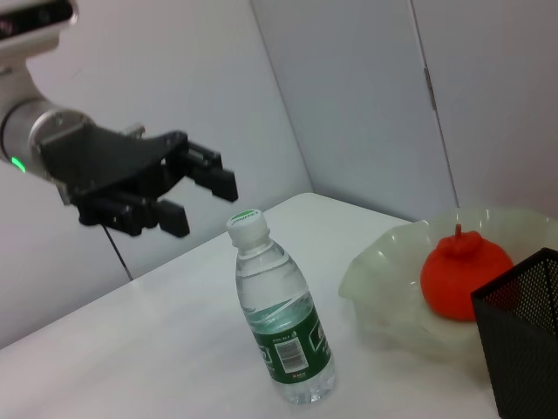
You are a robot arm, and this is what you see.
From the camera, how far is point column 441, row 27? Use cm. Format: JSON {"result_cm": 51.9}
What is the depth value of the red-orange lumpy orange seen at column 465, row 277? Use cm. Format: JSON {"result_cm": 48.4}
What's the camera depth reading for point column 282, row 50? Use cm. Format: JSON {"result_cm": 83.9}
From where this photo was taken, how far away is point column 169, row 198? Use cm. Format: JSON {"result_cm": 87.8}
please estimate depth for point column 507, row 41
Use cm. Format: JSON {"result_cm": 45.9}
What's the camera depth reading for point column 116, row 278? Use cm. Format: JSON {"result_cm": 86.7}
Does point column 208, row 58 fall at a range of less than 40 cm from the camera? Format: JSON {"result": false}
